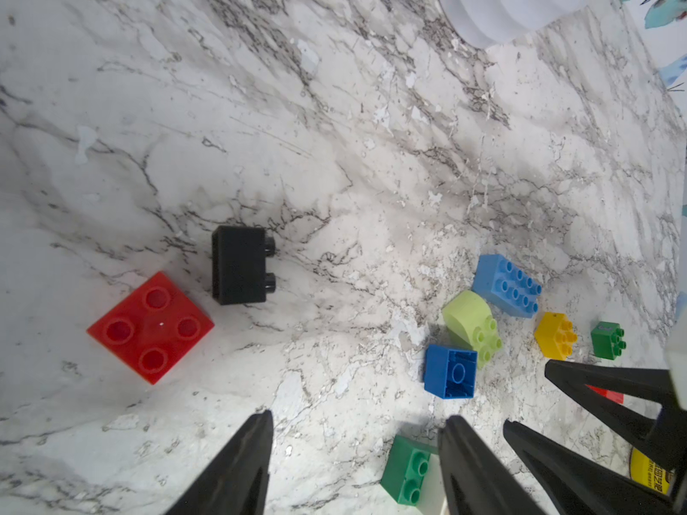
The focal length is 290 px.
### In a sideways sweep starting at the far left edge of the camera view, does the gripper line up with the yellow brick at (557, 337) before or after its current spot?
after

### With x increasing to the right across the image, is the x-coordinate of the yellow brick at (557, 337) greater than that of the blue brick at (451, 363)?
yes

